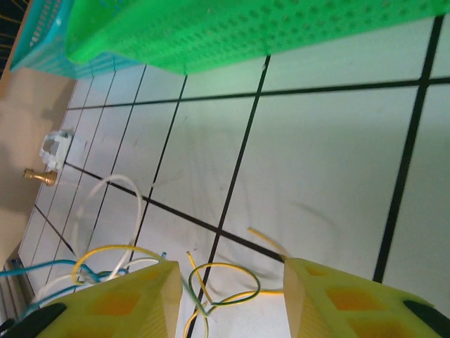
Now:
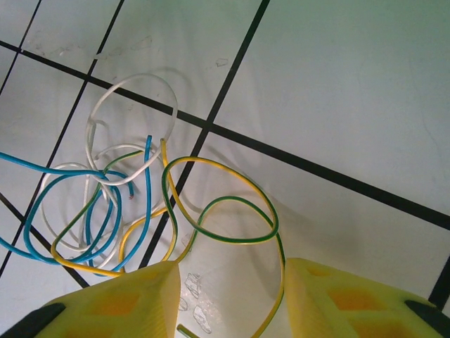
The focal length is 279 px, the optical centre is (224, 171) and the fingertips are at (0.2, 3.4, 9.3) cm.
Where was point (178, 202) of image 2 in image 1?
[205, 292]
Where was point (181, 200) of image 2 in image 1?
[207, 289]
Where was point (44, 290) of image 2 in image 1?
out of view
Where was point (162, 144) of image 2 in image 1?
[188, 254]
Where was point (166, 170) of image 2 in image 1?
[194, 271]
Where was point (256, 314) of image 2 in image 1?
out of view
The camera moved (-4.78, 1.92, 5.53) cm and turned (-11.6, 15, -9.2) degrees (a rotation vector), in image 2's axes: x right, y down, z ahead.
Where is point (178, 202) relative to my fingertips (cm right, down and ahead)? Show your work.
Match in image 1: (205, 292)
Lens distortion: small
Without the rotation = (205, 292) rotated by (11.6, -15, 9.2) degrees = (117, 224)
Parallax in x = 117 − 178 = -61 px
Pixels from centre = 117 − 224 = -107 px
Depth = (focal length × move right − pixels from centre × move ahead) ÷ parallax = (279 × (-4.78) − (-107) × 5.53) ÷ (-61) = (-1333.62 − (-591.71)) ÷ (-61) = -741.91 ÷ (-61) = 12.2 cm
Right of the camera = (x − centre x) × depth ÷ focal length = (178 − 224) × 12.2 ÷ 279 = -2.0 cm
Down from the camera = (y − centre y) × depth ÷ focal length = (202 − 171) × 12.2 ÷ 279 = 1.4 cm
Offset = (right, down, depth) − fingertips = (-2.0, 1.4, 12.2) − (0.2, 3.4, 9.3) = (-2.2, -2.0, 2.9) cm
Between the fingers? no
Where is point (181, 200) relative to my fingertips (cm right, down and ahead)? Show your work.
Match in image 1: (207, 289)
Lens distortion: small
Without the rotation = (207, 289) rotated by (11.6, -15, 9.2) degrees = (120, 222)
Parallax in x = 120 − 181 = -61 px
Pixels from centre = 120 − 224 = -104 px
Depth = (focal length × move right − pixels from centre × move ahead) ÷ parallax = (279 × (-4.78) − (-104) × 5.53) ÷ (-61) = (-1333.62 − (-575.12)) ÷ (-61) = -758.5 ÷ (-61) = 12.4 cm
Right of the camera = (x − centre x) × depth ÷ focal length = (181 − 224) × 12.4 ÷ 279 = -1.9 cm
Down from the camera = (y − centre y) × depth ÷ focal length = (200 − 171) × 12.4 ÷ 279 = 1.3 cm
Offset = (right, down, depth) − fingertips = (-1.9, 1.3, 12.4) − (0.2, 3.4, 9.3) = (-2.1, -2.1, 3.1) cm
Between the fingers? no
